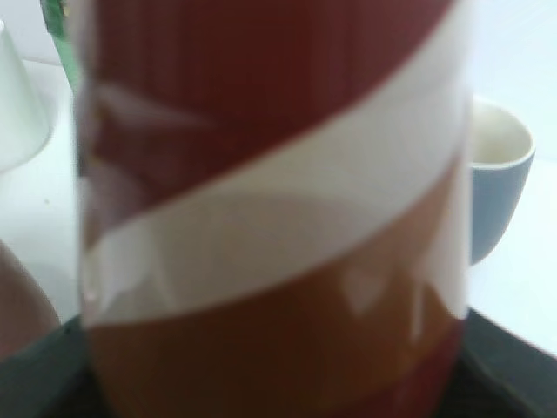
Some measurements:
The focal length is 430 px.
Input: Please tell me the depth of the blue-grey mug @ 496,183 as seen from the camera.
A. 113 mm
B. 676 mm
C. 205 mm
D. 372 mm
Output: C. 205 mm
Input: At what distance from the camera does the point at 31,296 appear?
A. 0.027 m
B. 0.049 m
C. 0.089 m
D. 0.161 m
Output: D. 0.161 m
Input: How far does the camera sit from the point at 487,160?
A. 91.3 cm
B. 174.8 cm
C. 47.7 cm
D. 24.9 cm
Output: D. 24.9 cm
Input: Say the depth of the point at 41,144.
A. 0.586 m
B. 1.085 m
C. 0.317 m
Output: C. 0.317 m
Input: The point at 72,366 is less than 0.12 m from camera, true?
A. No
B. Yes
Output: B. Yes
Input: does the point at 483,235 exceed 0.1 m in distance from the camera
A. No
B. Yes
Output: B. Yes
